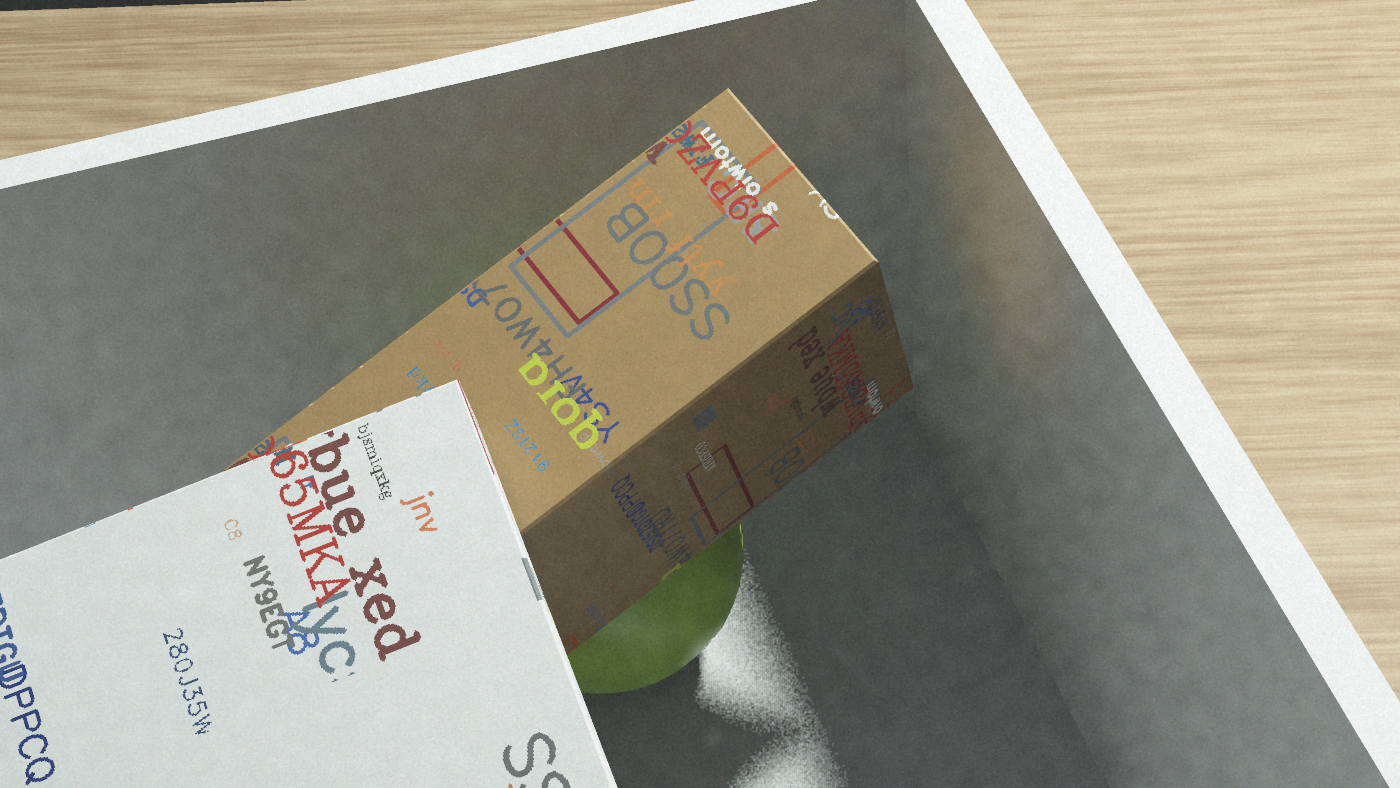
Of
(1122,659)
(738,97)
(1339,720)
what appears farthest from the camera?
(738,97)

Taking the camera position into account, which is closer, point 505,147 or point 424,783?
point 424,783

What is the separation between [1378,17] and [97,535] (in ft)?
1.886

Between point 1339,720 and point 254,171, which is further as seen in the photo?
point 254,171

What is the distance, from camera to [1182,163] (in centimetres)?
112.3

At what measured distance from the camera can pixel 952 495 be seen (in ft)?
3.309

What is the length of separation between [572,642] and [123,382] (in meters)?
0.157

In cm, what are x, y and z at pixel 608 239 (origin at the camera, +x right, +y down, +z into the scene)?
(-2.3, -3.9, 82.7)

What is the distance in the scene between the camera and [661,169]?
831 mm

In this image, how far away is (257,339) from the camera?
3.085 ft

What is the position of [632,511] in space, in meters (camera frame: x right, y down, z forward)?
(-0.017, 0.030, 0.839)

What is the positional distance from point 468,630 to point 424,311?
0.673 feet

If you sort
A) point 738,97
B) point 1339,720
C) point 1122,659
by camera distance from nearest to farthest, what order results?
point 1339,720 < point 1122,659 < point 738,97

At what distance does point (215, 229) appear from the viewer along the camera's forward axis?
35.83 inches

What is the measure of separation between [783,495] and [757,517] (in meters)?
0.012

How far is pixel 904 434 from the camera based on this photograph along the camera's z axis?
1030 millimetres

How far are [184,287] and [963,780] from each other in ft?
0.852

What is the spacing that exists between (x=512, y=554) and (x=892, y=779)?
198mm

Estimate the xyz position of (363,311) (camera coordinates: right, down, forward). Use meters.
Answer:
(-0.097, -0.024, 0.945)

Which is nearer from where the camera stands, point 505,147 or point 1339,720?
point 1339,720

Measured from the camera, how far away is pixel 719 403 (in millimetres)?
820

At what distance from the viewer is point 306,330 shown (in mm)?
943

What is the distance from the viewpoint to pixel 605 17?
120.5 cm
